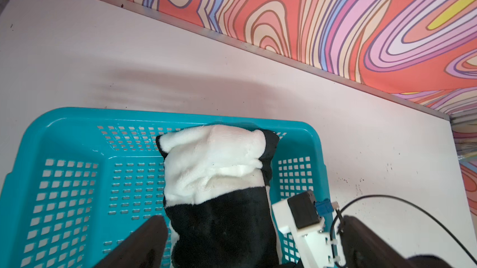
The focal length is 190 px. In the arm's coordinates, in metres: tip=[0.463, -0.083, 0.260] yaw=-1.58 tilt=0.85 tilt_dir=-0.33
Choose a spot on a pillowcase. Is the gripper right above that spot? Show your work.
Pillowcase: pixel (214, 171)
Going straight down, the gripper lands at: (207, 204)
Error right in the image ≈ 0.005 m
Error up in the image ≈ 0.038 m
Image right, in the arm's axes = (cos(yaw), sin(yaw)) = (cos(-1.58), sin(-1.58)) = (-0.009, -1.000)
Image up, in the arm's axes = (-sin(yaw), cos(yaw)) = (1.000, -0.009)
Move = error right × image right + error up × image up = 0.005 × (-0.009, -1.000) + 0.038 × (1.000, -0.009) = (0.038, -0.005) m
New position = tip + move = (0.463, -0.083) + (0.038, -0.005) = (0.501, -0.088) m
Distance to move = √(0.038² + (-0.005)²) = 0.038 m
Lined up (within 0.02 m)? 0.038 ≥ 0.02, so no
